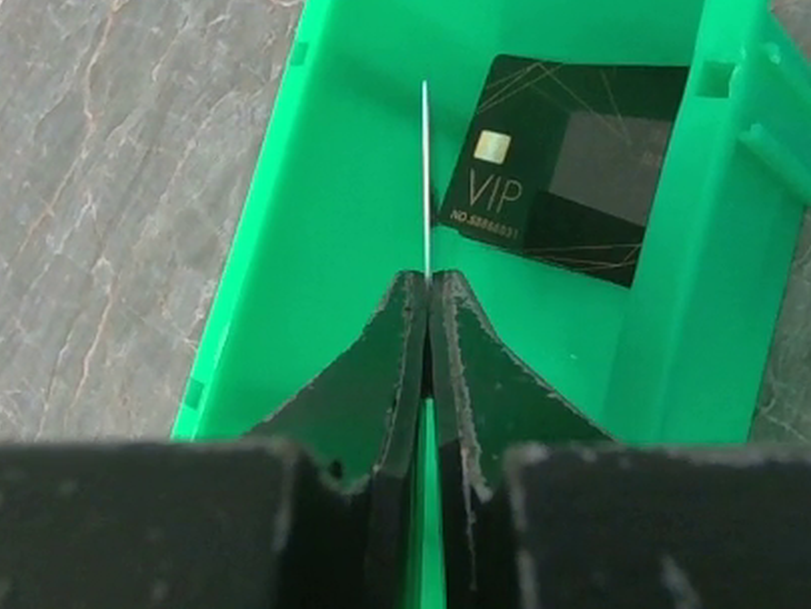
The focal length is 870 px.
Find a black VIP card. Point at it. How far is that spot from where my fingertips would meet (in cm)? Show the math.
Where the fingertips would meet: at (431, 289), depth ≈ 14.9 cm
Black VIP card: at (563, 155), depth ≈ 23.6 cm
Forward = object depth - fingertip depth = 23.6 - 14.9 = 8.7 cm
Right of the fingertips ≈ 3.5 cm
Down from the fingertips ≈ -2.7 cm
Straight-line distance = √(forward² + right² + down²) = √(8.7² + 3.5² + (-2.7)²) = 9.8 cm
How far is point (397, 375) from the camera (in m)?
0.096
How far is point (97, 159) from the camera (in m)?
0.420
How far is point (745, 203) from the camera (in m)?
0.166
